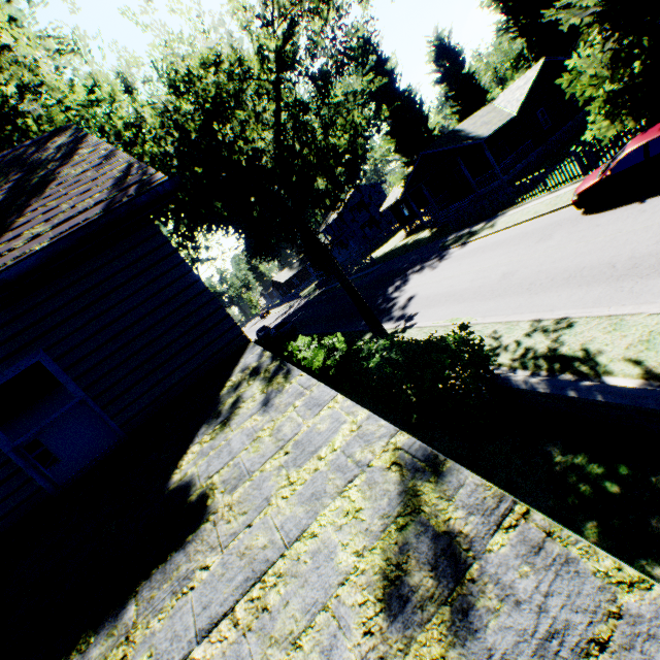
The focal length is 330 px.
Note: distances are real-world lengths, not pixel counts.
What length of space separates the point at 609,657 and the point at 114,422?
5.07 meters

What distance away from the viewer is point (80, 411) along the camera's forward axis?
1254 cm

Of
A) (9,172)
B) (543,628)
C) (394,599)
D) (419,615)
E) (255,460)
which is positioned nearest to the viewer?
(543,628)

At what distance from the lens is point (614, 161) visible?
11.8m

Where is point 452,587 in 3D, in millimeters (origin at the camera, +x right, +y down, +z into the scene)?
(468, 985, 1264)

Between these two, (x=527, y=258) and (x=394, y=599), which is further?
(x=527, y=258)

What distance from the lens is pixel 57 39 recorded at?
8.15 meters

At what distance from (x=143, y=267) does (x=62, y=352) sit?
1472 millimetres

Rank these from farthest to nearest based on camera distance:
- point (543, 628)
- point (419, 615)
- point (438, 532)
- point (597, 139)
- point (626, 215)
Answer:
point (597, 139), point (626, 215), point (438, 532), point (419, 615), point (543, 628)

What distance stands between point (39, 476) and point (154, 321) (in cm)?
232

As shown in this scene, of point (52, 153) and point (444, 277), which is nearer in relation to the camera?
point (52, 153)

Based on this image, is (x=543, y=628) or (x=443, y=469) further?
(x=443, y=469)

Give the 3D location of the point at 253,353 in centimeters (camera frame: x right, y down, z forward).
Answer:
(-108, 33, 463)

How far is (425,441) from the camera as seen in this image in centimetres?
779

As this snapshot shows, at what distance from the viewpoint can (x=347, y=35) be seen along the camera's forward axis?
32.1 feet

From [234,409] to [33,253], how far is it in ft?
10.3

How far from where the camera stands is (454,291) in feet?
49.2

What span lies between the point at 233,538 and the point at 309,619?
790mm

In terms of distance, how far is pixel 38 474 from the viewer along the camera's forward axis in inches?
162

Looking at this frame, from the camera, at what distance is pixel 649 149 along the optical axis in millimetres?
10797

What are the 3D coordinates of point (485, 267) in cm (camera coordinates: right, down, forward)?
(708, -285, 1506)

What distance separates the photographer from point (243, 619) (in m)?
1.59

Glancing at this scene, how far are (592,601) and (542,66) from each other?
131 feet
